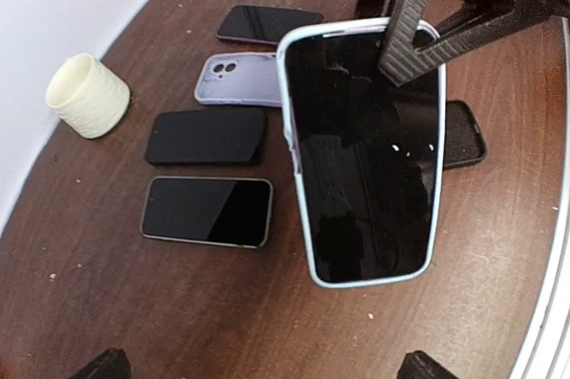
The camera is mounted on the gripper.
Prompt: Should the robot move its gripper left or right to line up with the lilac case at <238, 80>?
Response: Left.

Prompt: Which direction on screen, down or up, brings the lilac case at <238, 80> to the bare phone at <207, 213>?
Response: Down.

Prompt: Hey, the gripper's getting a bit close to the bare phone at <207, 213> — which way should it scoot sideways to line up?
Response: Left.

